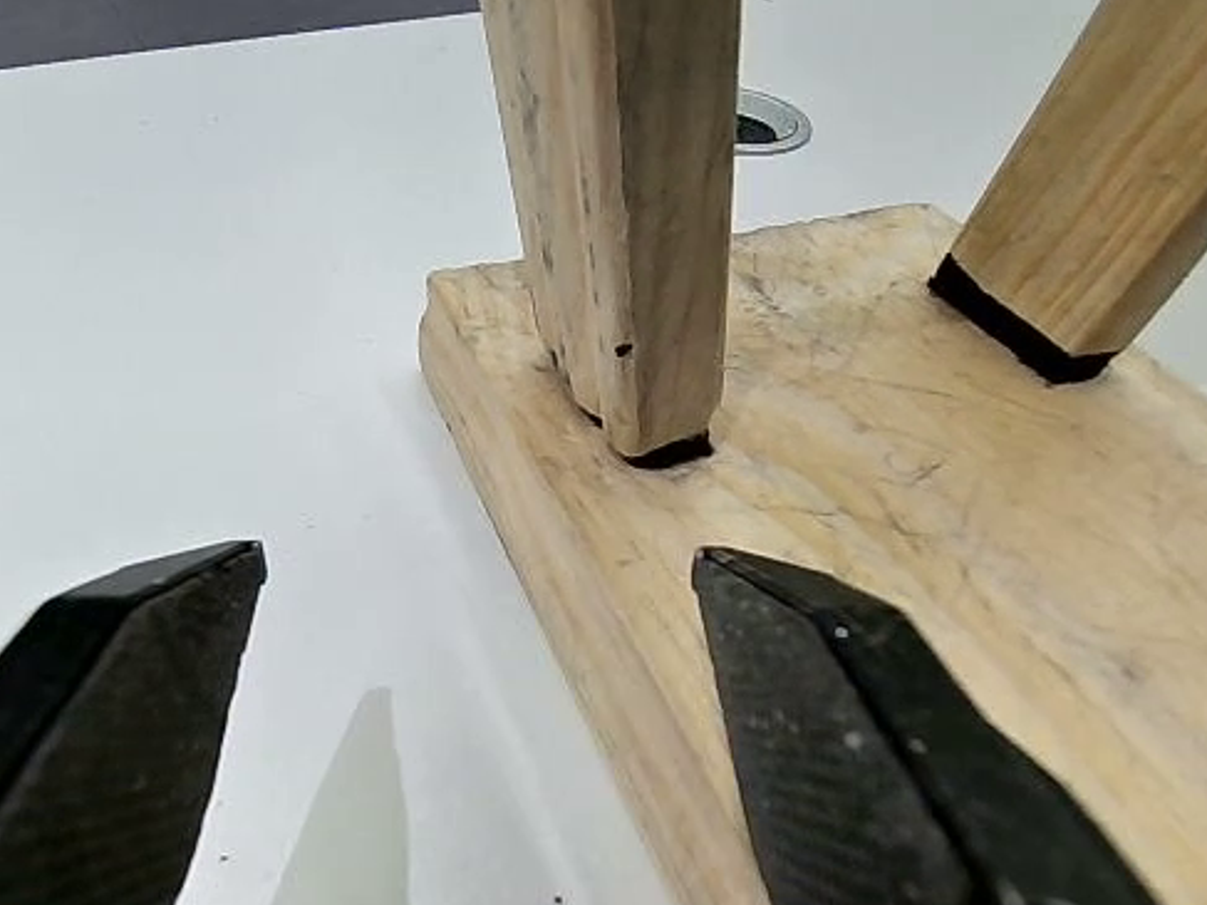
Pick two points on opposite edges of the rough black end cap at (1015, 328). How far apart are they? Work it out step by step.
Physical size ~ 4.0 cm
Edges: (932, 278), (1095, 376)
Size in pixels = sqrt((1095 - 932)**2 + (376 - 278)**2) = 190 px
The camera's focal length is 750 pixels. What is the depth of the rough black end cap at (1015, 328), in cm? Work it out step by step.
Distance = focal length * physical size / size in pixels = 750 * 4.0 / 190 = 15.8 cm
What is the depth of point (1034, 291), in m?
0.159
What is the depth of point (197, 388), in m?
0.175
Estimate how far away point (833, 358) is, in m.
0.159
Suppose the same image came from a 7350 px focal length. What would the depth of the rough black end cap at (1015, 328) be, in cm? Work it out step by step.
Distance = focal length * physical size / size in pixels = 7350 * 4.0 / 190 = 154.7 cm
